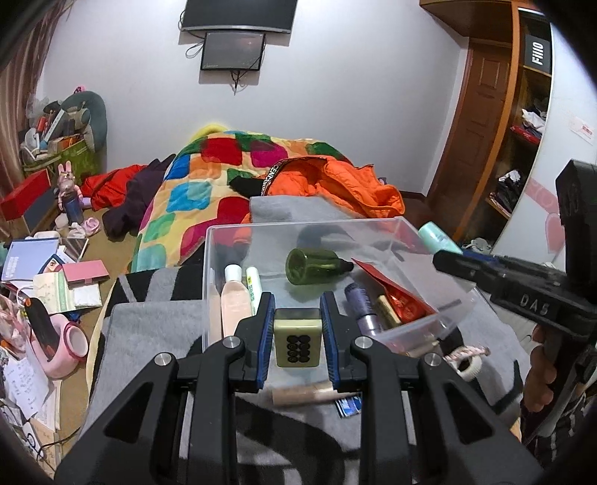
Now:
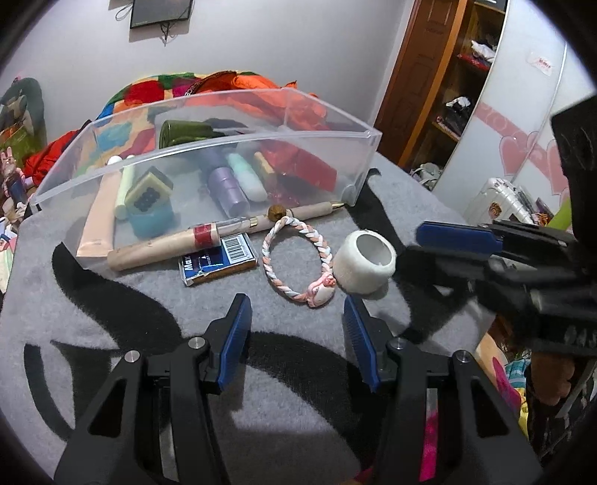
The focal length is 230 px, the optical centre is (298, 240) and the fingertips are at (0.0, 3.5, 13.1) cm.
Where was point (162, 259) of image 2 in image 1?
[322, 401]
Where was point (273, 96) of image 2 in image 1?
[383, 222]
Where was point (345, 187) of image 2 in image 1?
[444, 331]
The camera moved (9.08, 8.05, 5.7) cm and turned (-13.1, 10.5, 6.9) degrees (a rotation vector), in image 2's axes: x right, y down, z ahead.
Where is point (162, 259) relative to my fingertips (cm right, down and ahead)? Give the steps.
In image 1: (322, 401)
Lens distortion: too large to triangulate
Depth by eye ~ 12.8 cm
Right of the camera ~ -8.7 cm
Down from the camera ~ 1.2 cm
From the fingertips = (right, down, depth) - fingertips = (-8.7, 1.2, 12.8) - (0.0, 3.5, 13.1) = (-8.7, -2.3, -0.3) cm
Would closing now pinch that exact spot? no
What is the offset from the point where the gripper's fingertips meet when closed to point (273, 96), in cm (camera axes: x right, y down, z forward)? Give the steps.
In image 1: (383, 222)
Lens distortion: too large to triangulate
Depth by eye ~ 24.7 cm
Right of the camera ~ -3.2 cm
Down from the camera ~ -18.2 cm
From the fingertips = (right, down, depth) - fingertips = (-3.2, -18.2, 24.7) - (0.0, 3.5, 13.1) = (-3.2, -21.7, 11.6) cm
Would closing now pinch that exact spot? no
